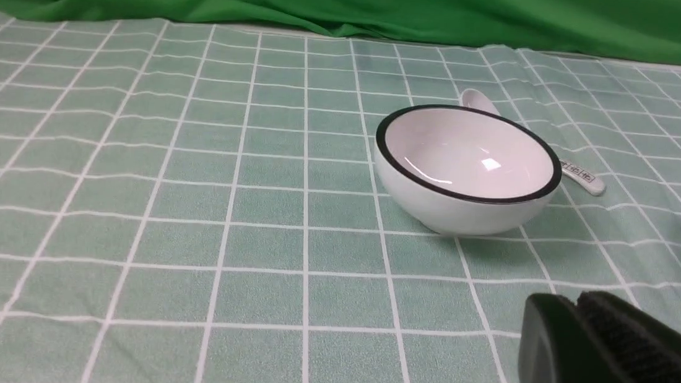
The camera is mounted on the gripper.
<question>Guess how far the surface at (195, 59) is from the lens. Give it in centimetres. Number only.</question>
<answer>50.9</answer>
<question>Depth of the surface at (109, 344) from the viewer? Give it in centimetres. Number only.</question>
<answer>25.8</answer>
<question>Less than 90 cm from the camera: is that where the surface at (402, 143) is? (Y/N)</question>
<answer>Y</answer>
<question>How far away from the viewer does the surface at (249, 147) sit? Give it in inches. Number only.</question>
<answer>15.9</answer>
